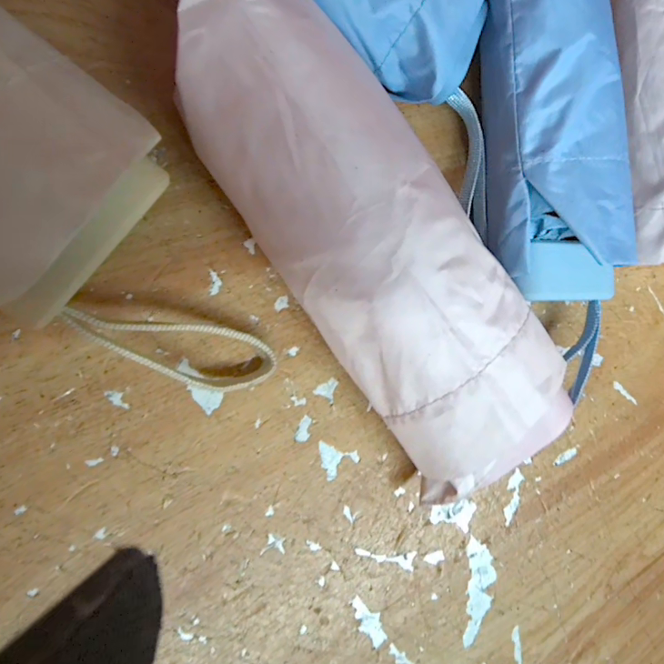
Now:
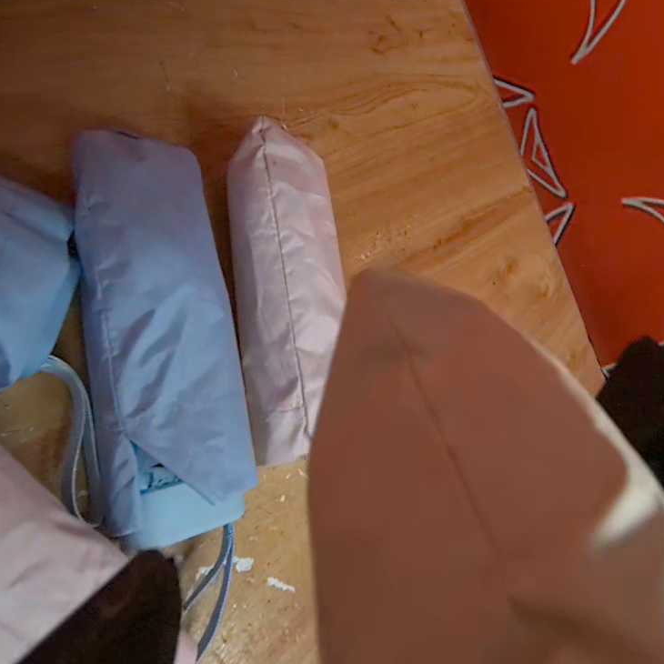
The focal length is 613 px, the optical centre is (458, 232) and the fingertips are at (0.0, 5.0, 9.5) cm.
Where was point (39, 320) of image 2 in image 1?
[460, 39]
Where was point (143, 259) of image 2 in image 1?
out of view
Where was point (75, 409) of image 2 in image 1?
[470, 152]
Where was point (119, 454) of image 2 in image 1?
[515, 194]
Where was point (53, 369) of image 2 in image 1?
[457, 104]
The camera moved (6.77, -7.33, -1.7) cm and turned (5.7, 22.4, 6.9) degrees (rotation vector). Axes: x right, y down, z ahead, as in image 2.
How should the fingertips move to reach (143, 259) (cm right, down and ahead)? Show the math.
Match in image 1: out of view, so can't triangulate
Estimated depth ≈ 26.5 cm
Right of the camera = (x - centre x) * depth / focal length = (143 - 458) * 26.5 / 613 = -13.6 cm
Down from the camera = (y - centre y) * depth / focal length = (259 - 232) * 26.5 / 613 = 1.2 cm
From the fingertips = (right, down, depth) - fingertips = (-13.6, 1.2, 26.5) - (0.0, 5.0, 9.5) = (-13.6, -3.8, 17.0) cm
Would closing now pinch that exact spot? no
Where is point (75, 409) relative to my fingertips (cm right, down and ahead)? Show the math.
Match in image 1: (470, 152)
Lens distortion: small, but non-square pixels can throw off triangulation
Estimated depth ≈ 26.5 cm
Right of the camera ≈ -16.6 cm
Down from the camera ≈ 7.2 cm
From the fingertips = (right, down, depth) - fingertips = (-16.6, 7.2, 26.5) - (0.0, 5.0, 9.5) = (-16.6, 2.2, 17.0) cm
Would closing now pinch that exact spot? no
